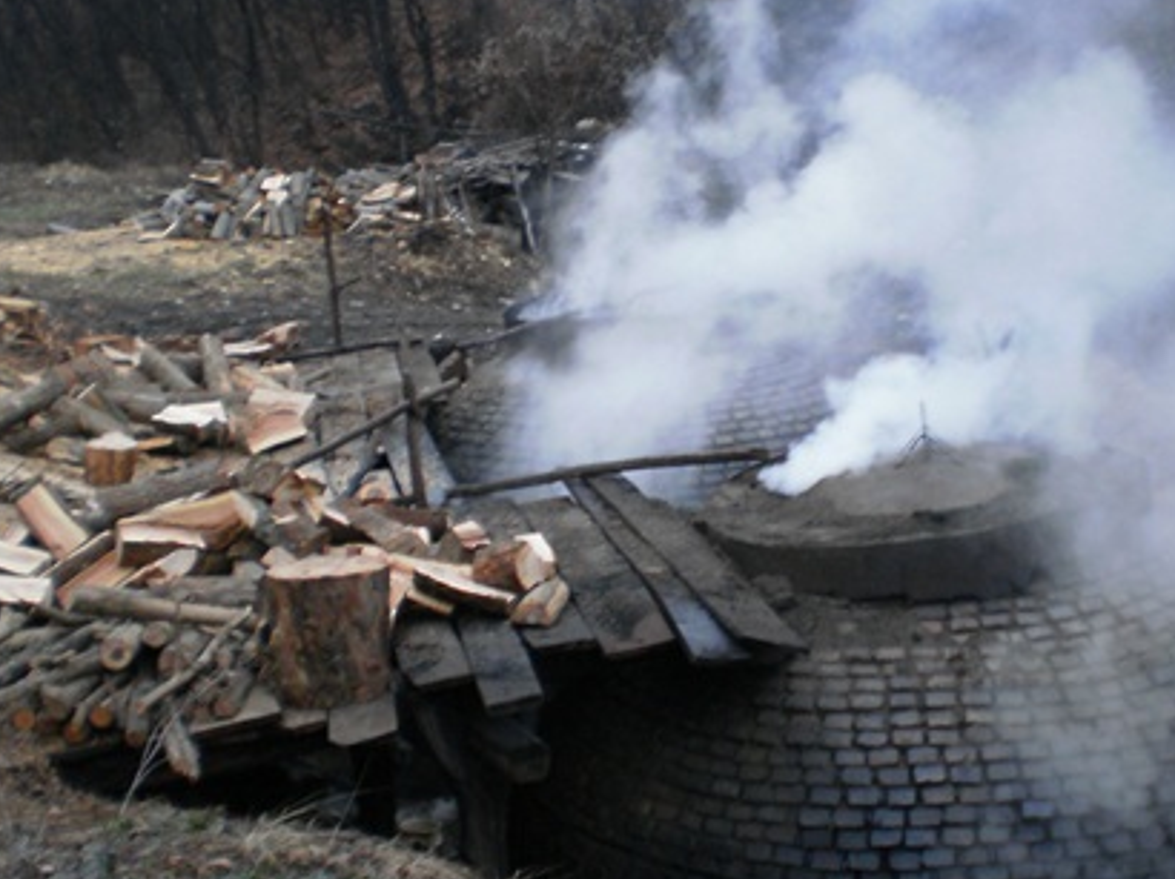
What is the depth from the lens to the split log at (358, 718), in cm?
616.0
